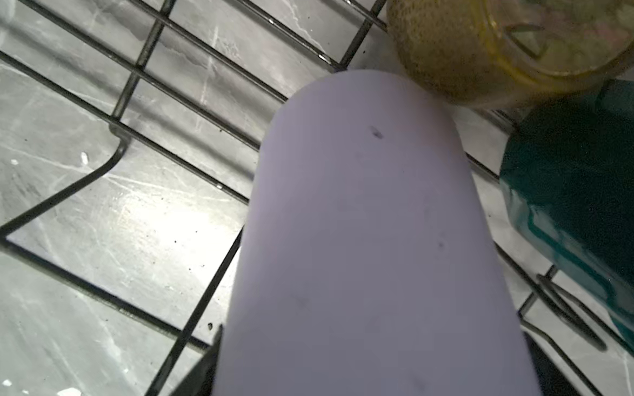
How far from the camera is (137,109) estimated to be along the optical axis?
19.9 centimetres

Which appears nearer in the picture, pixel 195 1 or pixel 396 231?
pixel 396 231

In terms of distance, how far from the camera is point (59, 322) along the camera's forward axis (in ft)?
0.818

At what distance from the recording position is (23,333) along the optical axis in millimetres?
253

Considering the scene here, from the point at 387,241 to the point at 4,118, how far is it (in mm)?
222

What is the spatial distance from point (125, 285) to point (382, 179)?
201mm

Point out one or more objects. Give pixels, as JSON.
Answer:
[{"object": "lilac matte tumbler", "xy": [366, 281]}]

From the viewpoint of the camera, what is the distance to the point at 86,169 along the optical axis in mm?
215

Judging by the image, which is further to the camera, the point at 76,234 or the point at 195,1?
the point at 76,234

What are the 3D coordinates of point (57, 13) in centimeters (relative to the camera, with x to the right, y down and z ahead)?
(-12.4, -8.5, 18.6)

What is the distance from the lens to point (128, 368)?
0.843 ft

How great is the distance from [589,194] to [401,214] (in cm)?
7.9

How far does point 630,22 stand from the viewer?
73 millimetres

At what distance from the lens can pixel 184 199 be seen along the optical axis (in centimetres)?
21.6

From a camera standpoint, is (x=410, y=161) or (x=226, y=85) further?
(x=226, y=85)

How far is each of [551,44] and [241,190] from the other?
0.549ft

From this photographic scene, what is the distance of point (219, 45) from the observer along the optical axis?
0.603 feet

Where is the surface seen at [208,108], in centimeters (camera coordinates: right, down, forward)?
(-5.4, -4.5, 19.6)
